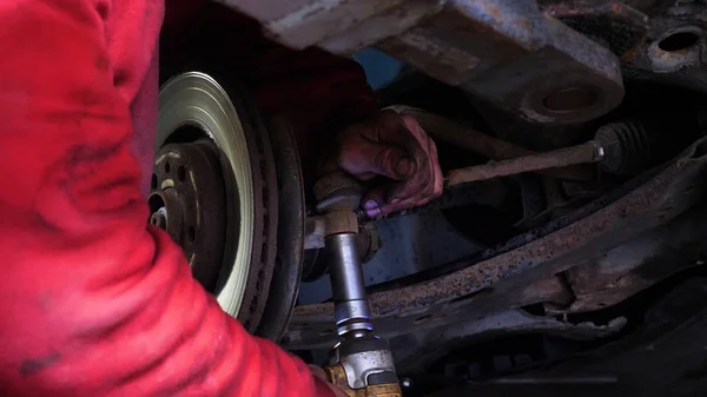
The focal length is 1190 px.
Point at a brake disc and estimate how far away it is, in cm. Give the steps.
Location: (217, 190)
Edges: (189, 72), (252, 331)
Apparent span = sqrt((252 - 189)**2 + (331 - 72)**2) = 267 px
Real span ~ 26.4 cm
Distance from the camera = focal length * real span / apparent span = 1190 * 26.4 / 267 = 117.7 cm
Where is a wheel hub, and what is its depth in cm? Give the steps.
Location: (191, 204)
Edges: (179, 144), (209, 290)
Apparent span = sqrt((209 - 179)**2 + (290 - 144)**2) = 149 px
Real span ~ 14.8 cm
Distance from the camera = focal length * real span / apparent span = 1190 * 14.8 / 149 = 118.2 cm
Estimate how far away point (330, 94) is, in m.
1.28
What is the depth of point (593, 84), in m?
1.02
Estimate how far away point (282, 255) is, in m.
1.14
